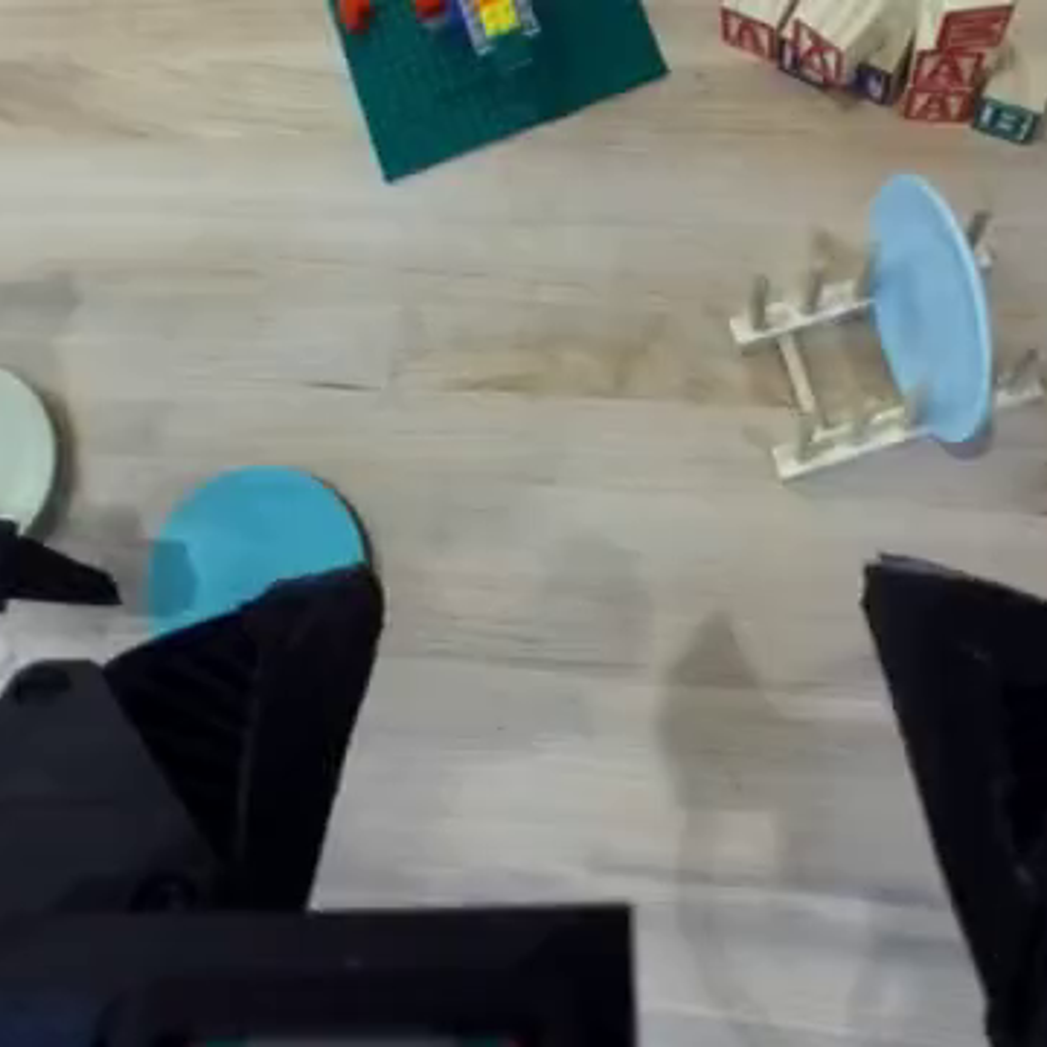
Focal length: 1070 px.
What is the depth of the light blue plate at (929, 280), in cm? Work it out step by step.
Real span ≈ 11.1 cm
Edge pixels: (908, 174), (953, 444)
Span in pixels = √((953 - 908)² + (444 - 174)²) = 274 px
Distance from the camera = focal length · real span / span in pixels = 1070 · 11.1 / 274 = 43.3 cm
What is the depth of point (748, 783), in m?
0.492
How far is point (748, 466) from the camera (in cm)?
51.8
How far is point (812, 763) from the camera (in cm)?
49.0
